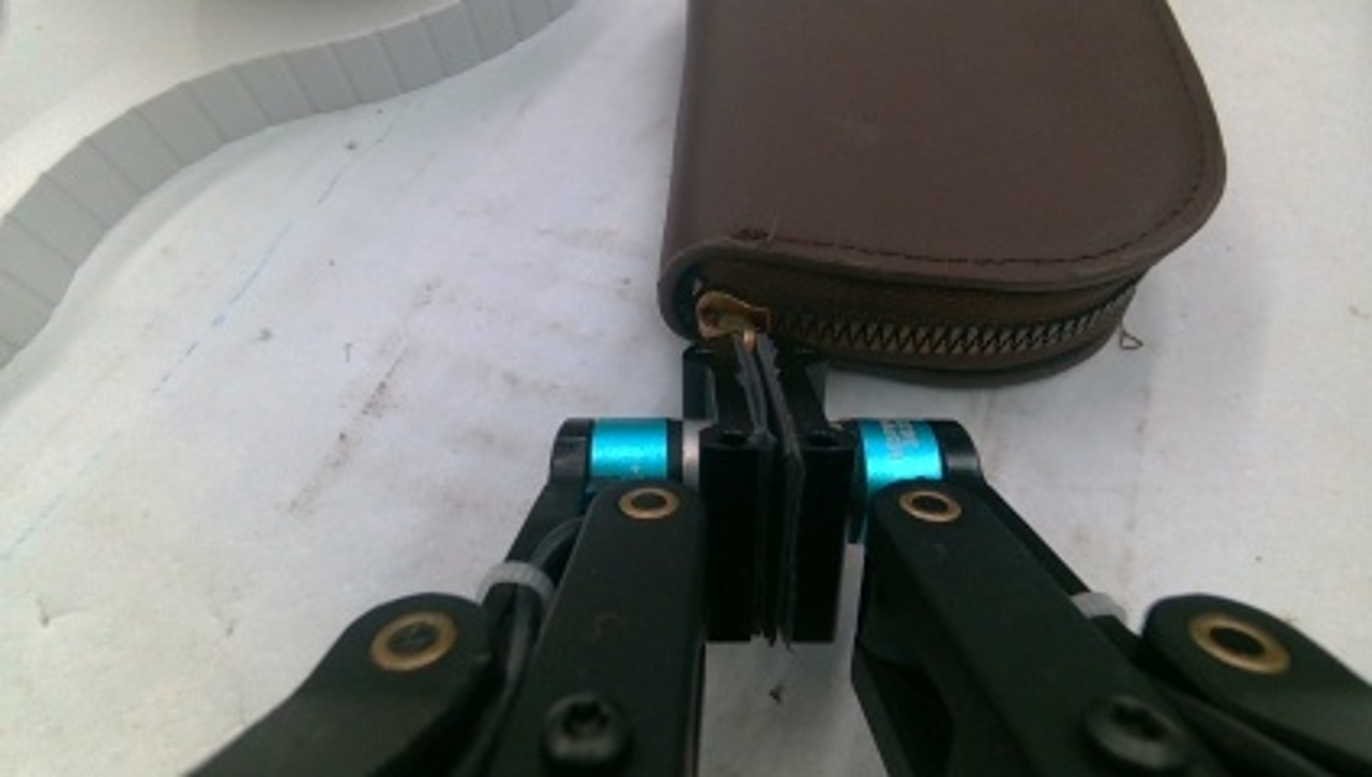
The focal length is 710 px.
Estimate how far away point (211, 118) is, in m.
0.149
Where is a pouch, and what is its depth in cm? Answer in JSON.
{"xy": [949, 157], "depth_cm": 10.5}
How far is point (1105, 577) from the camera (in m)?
0.101
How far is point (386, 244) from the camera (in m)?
0.138
